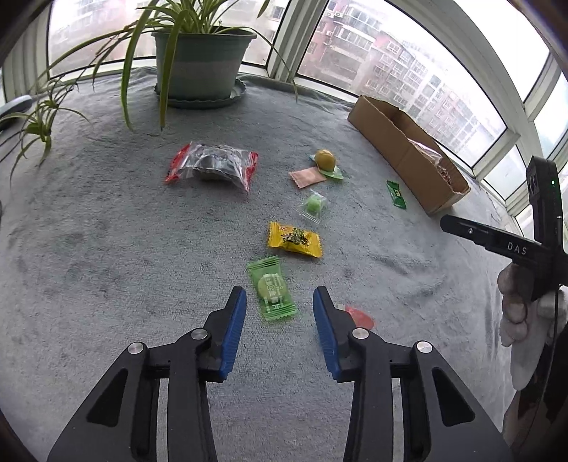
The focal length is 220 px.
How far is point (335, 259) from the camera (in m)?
0.192
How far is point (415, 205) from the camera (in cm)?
29.3
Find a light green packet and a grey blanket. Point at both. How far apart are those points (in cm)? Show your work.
Light green packet: at (277, 304), depth ≈ 15.3 cm
Grey blanket: at (111, 257), depth ≈ 13.0 cm
Difference in the image plane ≈ 13.1 cm
Depth difference = 15.3 - 13.0 = 2.3 cm
Distance = √(difference in the image plane² + depth difference²) = √(13.1² + 2.3²) = 13.3 cm
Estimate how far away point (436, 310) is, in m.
0.199
